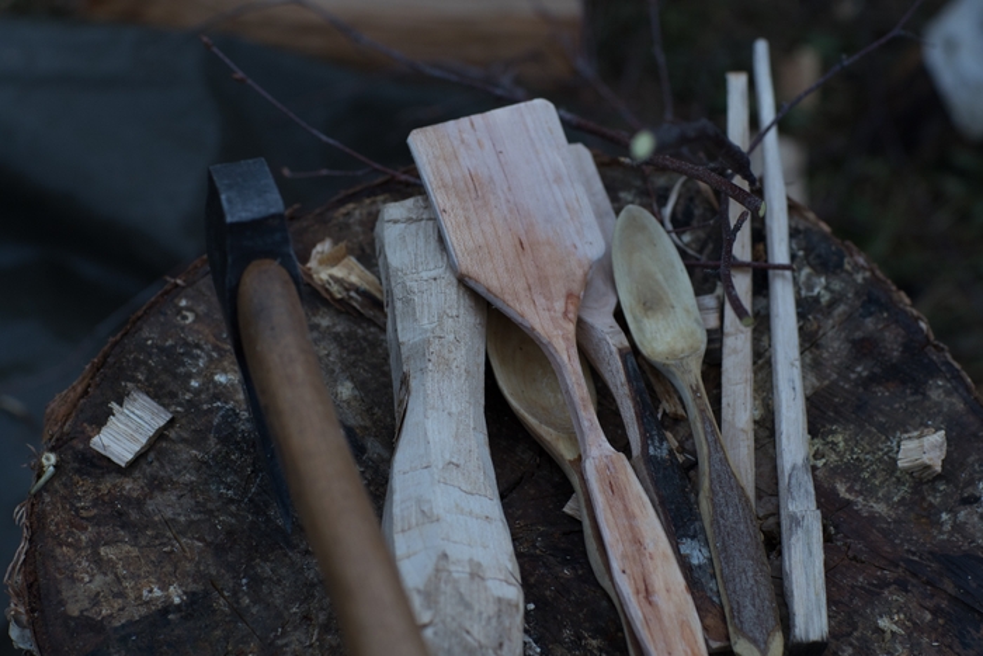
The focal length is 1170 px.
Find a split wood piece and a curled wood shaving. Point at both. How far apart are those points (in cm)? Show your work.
Split wood piece: pixel (733, 325), depth: about 52.7 cm
Curled wood shaving: pixel (344, 281), depth: about 54.5 cm
Offset in the image plane: about 17.9 cm
Depth offset = 54.5 - 52.7 = 1.8 cm
Distance = sqrt(offset in the image plane^2 + depth offset^2) = sqrt(17.9^2 + 1.8^2) = 18.0 cm
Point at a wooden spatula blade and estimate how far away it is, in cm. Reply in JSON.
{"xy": [513, 207], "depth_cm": 51.5}
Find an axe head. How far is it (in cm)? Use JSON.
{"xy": [228, 260], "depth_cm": 43.9}
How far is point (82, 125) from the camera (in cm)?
73.6
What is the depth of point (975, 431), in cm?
51.4
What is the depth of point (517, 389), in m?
0.509
